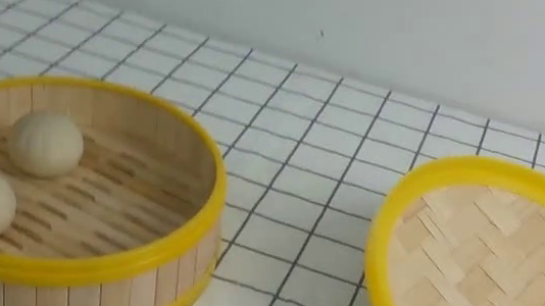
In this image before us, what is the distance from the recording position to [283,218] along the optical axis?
2.275 ft

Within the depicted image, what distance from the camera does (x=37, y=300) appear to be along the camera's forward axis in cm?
52.9

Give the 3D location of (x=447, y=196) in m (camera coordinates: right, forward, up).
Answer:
(0.115, 0.611, -0.029)

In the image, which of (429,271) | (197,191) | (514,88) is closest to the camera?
(429,271)

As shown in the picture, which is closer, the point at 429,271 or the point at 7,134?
the point at 429,271

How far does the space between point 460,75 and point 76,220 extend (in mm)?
399

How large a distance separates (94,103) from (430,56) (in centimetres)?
32.1

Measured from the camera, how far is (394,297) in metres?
0.549

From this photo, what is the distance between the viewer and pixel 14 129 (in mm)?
649

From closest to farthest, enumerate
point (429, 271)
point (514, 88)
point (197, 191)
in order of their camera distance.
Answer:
point (429, 271) → point (197, 191) → point (514, 88)

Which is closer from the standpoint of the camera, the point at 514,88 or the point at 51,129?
the point at 51,129

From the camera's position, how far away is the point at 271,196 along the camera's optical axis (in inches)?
28.15

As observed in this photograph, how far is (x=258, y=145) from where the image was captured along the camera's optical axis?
776mm

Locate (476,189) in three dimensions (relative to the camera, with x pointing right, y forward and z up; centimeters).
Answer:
(13.6, 62.2, -2.4)

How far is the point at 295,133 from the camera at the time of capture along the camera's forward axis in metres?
0.799

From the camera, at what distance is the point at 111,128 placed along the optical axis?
694 mm

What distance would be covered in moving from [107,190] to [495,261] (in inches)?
10.52

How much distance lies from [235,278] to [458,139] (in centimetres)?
28.9

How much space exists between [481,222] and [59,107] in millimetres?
316

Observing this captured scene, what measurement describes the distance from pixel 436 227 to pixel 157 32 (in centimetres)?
43.4

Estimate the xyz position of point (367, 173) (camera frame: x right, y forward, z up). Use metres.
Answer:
(0.078, 0.760, -0.017)

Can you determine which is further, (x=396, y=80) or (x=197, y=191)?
(x=396, y=80)

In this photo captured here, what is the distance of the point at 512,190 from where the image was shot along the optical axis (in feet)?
2.060
